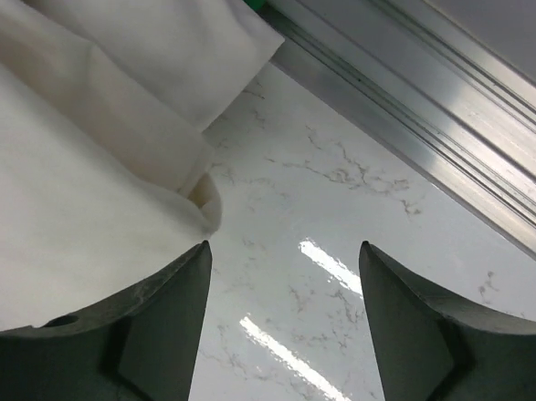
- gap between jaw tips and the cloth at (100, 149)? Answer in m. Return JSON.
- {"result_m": 0.079}
